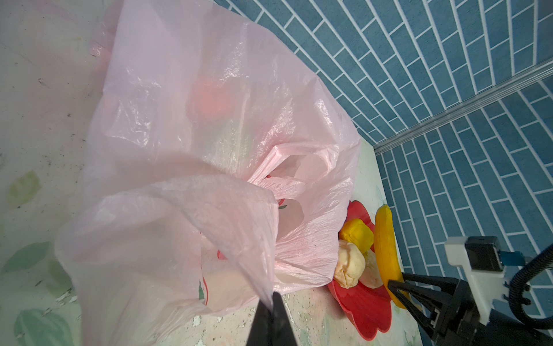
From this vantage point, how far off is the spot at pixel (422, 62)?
Around 57.8 centimeters.
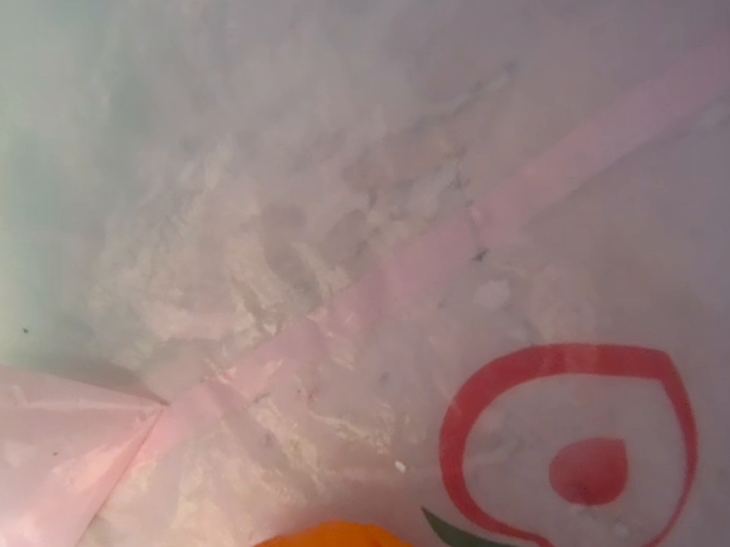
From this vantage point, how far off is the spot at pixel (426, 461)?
Around 11.8 centimeters.
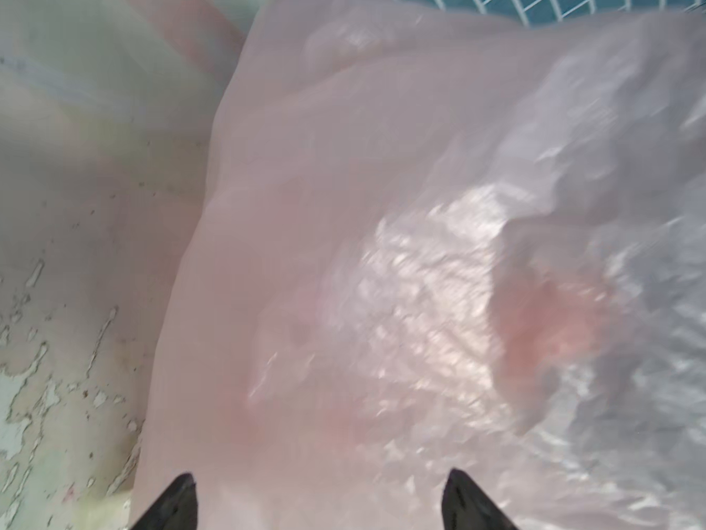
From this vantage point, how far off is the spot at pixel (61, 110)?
Around 22.1 centimeters.
